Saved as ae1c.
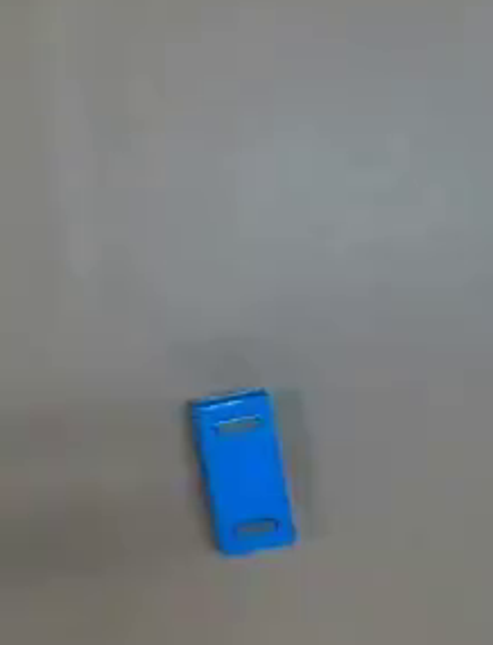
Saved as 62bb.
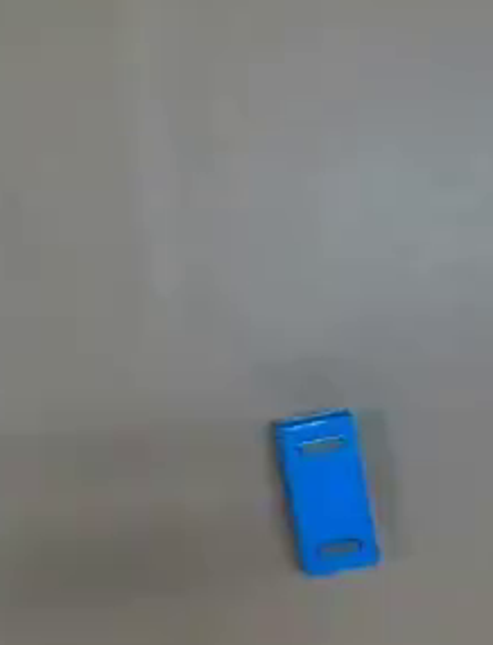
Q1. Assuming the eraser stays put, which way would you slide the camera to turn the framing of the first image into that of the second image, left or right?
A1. left

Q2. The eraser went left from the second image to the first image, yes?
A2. yes

